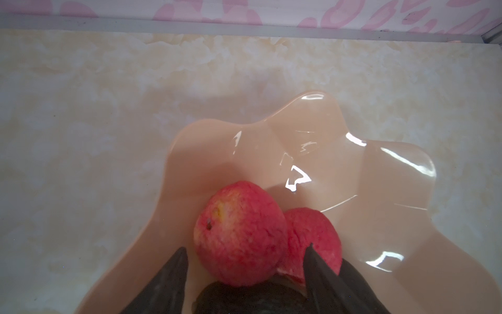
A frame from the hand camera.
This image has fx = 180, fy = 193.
distance camera to the fruit bowl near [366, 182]	15.5 centimeters
the red fruit near [239, 230] left-right offset relative to the gripper	left: 0.2 centimeters
the fruit bowl lateral side vs the fingertips	right
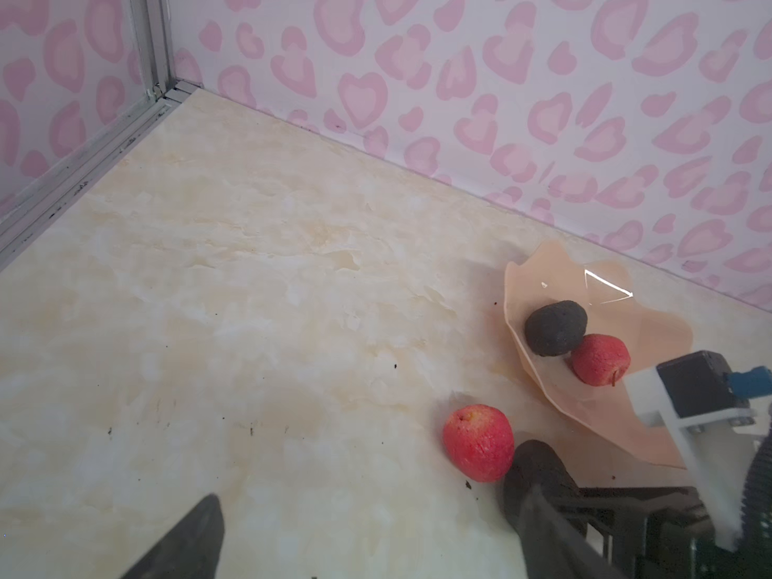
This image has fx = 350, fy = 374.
distance camera to the fruit bowl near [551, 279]	45.2 centimeters
the fruit bowl left-right offset relative to the gripper	right: 23.8 centimeters
the red fruit near [477, 434] lateral side vs the fingertips	right
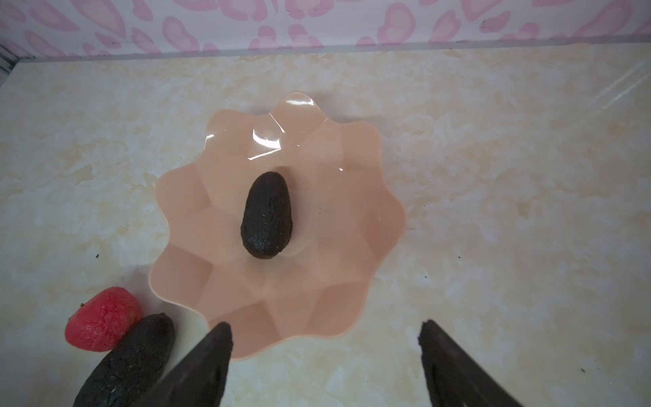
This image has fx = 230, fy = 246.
distance camera to the red fruit	22.4 centimeters
the red fruit left-right offset relative to the gripper	left: 21.3 centimeters
the fruit bowl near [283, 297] lateral side vs the fingertips	left
